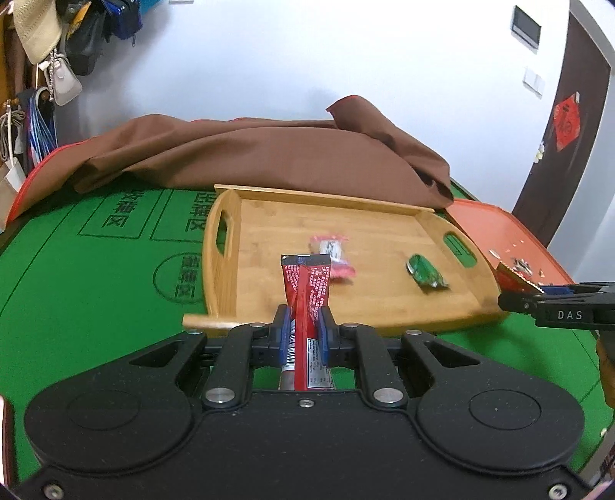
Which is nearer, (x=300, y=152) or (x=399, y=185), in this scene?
(x=300, y=152)

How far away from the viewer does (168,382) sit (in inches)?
2.38

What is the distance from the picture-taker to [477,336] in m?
0.282

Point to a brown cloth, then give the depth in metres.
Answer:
(269, 154), 0.451 metres

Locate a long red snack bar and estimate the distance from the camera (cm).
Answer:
(308, 292), 16.1 cm

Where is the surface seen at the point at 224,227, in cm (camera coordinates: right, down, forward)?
(-10.5, -1.9, 35.7)

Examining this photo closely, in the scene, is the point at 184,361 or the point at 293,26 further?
the point at 293,26

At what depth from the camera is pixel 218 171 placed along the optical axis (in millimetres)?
425

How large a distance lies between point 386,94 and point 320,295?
0.961 m

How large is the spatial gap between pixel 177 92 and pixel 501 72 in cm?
128.1

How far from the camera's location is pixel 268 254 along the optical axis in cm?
32.4

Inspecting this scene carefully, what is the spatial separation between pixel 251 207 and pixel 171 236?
122mm

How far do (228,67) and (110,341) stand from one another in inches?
34.10

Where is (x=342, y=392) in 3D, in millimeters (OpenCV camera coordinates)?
(9, 37, 63)

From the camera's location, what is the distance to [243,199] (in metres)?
0.415

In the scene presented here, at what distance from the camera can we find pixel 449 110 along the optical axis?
3.111 feet

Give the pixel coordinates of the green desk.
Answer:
(95,277)

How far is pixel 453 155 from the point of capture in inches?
42.02

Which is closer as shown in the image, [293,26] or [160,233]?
[160,233]

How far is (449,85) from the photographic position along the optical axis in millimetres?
886
